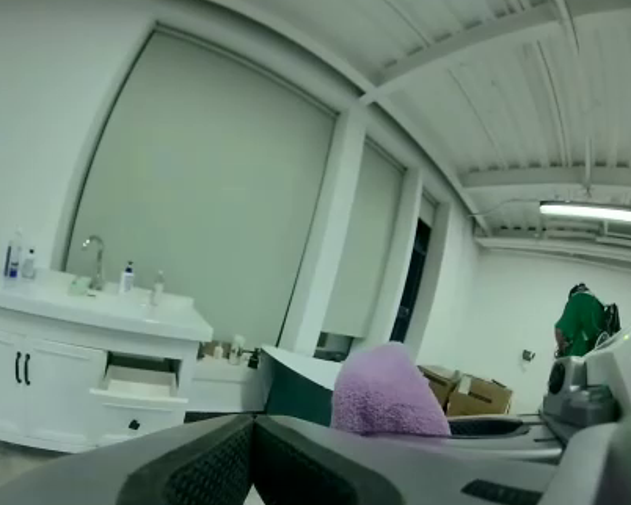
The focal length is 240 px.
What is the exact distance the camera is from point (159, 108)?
114.4 cm

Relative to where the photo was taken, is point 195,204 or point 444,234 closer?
point 195,204

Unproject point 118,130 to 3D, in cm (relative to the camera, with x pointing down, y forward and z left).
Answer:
(-75.6, 99.9, 103.3)

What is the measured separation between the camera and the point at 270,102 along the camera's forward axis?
5.352 ft

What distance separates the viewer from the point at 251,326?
5.140 feet

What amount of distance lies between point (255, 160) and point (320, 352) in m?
1.71

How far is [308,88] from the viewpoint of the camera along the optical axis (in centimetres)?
178.7

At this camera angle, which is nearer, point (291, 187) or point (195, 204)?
point (195, 204)

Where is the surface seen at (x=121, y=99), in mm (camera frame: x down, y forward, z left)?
(-967, 998, 1026)

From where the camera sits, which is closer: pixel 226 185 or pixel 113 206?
pixel 113 206

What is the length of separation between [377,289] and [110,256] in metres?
2.27

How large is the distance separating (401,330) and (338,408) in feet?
10.13

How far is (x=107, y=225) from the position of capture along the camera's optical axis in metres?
0.97

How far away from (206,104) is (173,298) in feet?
4.07

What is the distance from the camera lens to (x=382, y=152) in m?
2.39

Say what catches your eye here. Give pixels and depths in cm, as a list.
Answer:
- white sink cabinet (41,366): 36.7 cm
- cloth (385,391): 12.6 cm

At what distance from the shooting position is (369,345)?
7.529 ft

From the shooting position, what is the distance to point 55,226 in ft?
2.26
